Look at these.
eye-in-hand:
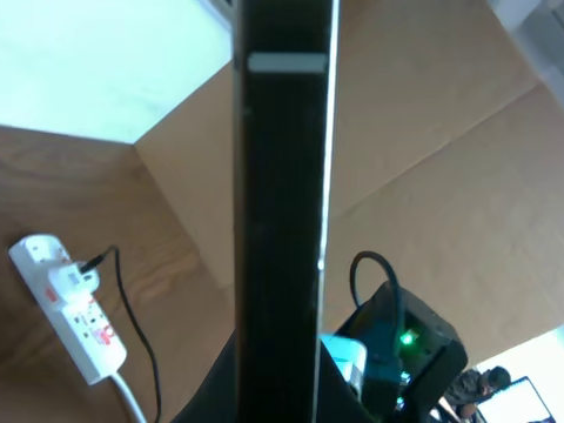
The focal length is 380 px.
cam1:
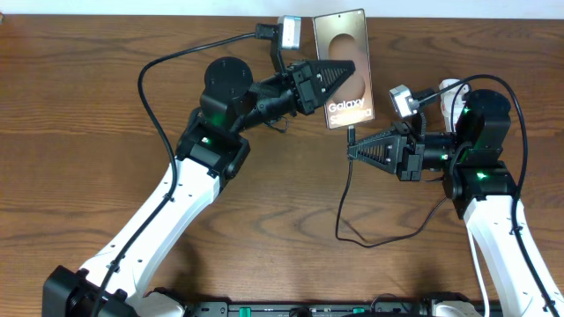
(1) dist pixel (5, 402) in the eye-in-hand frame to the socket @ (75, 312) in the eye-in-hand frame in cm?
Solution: ~12.2 cm
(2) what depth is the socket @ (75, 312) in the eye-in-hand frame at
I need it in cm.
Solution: It's 48.0 cm away.
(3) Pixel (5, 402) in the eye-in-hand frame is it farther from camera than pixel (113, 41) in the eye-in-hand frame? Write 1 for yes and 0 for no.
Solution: 0
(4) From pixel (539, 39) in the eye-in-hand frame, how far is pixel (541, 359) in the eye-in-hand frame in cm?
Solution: That's roughly 248.4 cm.
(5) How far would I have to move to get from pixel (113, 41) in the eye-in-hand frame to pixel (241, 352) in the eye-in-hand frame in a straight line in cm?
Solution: Approximately 63.9 cm.
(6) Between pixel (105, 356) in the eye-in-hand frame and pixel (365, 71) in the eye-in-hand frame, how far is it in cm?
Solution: 66.2 cm
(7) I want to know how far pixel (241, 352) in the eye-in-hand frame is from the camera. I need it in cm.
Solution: Estimated at 5.7 cm.
